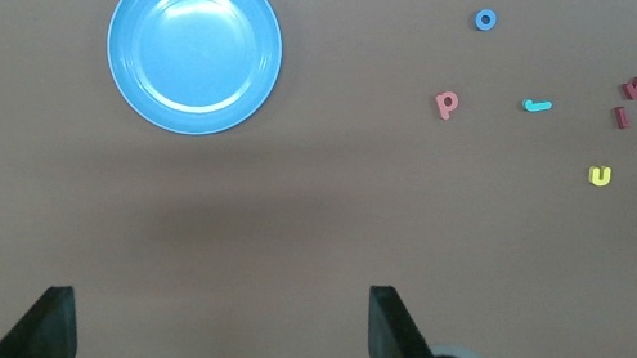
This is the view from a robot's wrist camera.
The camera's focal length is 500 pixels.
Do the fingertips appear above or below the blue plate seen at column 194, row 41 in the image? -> below
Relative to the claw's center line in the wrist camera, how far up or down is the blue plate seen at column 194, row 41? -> 103 mm up
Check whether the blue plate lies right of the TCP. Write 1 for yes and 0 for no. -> 0
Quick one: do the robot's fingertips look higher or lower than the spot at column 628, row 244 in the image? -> lower
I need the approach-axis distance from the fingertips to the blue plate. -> 431 mm
